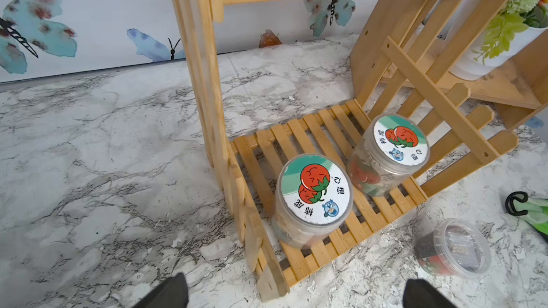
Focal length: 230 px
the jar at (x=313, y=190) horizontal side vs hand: Right.
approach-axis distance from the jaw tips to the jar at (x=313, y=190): 14.2 centimetres.
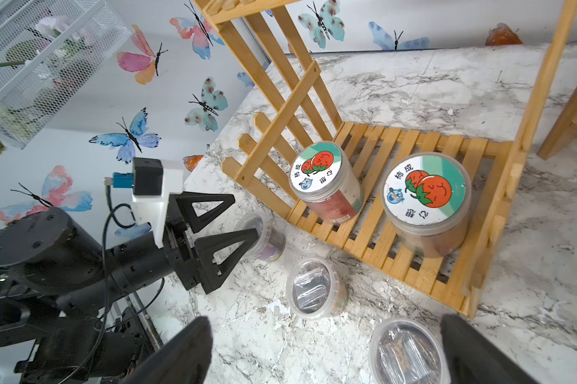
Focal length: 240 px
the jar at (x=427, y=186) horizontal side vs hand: Right.
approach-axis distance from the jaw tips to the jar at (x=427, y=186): 15.8 centimetres.
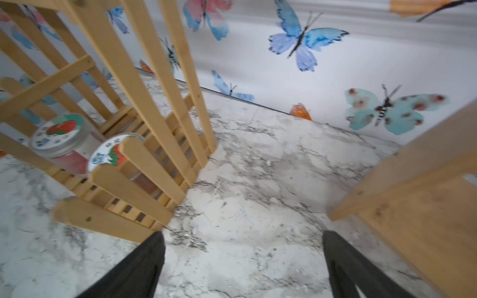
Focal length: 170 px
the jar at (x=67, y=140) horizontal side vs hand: Left.
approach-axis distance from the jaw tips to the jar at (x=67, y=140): 17.9 centimetres.
